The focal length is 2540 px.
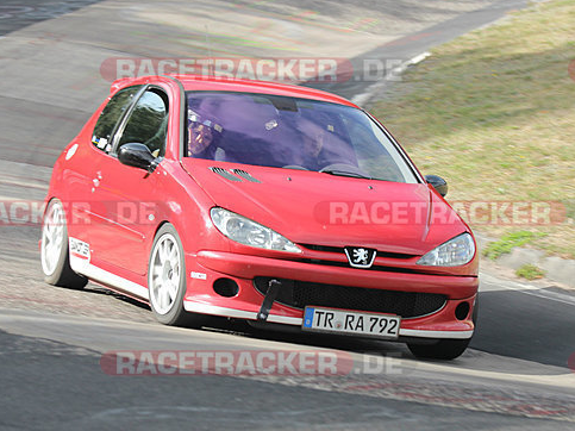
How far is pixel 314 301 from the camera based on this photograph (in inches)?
594

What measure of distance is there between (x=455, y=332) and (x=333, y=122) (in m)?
2.84

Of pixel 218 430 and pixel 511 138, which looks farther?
pixel 511 138

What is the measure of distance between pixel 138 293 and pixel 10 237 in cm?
715

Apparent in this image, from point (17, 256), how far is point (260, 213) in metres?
7.01

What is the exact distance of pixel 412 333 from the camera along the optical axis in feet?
51.3

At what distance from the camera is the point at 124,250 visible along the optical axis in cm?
1736

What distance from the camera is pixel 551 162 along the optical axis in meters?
31.1

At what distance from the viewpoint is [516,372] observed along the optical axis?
52.6 ft

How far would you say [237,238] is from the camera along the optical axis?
15145mm

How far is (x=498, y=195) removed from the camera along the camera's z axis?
92.6 feet

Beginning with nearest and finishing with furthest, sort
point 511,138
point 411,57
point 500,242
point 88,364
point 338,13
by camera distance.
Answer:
1. point 88,364
2. point 500,242
3. point 511,138
4. point 411,57
5. point 338,13

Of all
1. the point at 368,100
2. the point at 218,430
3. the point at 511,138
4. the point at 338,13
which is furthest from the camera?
the point at 338,13

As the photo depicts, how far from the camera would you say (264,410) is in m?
11.4

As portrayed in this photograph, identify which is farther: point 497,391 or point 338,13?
point 338,13

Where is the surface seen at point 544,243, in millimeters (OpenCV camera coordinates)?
(2443, 266, 24143)

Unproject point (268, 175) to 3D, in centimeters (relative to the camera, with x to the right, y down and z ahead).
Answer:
(-12, -26, 1639)

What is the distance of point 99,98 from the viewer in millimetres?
42268

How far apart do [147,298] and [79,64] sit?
2968 cm

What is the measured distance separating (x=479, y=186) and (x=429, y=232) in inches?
527

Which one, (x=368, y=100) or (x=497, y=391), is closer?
(x=497, y=391)

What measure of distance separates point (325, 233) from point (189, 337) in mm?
1069

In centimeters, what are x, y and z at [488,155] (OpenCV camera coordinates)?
(257, -77, 3242)
